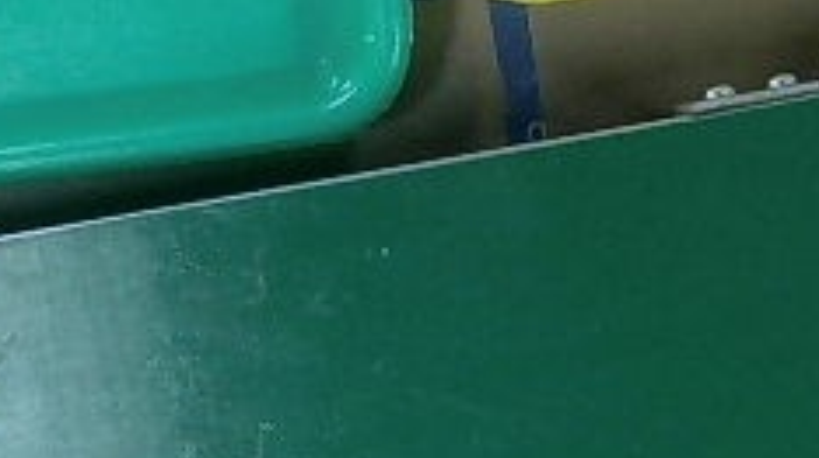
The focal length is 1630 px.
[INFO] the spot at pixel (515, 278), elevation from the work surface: 68 millimetres
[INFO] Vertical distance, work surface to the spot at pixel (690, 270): 68 millimetres
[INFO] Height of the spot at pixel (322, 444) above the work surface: 68 millimetres
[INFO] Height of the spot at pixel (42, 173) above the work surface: 22 millimetres
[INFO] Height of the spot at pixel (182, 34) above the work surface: 0 millimetres
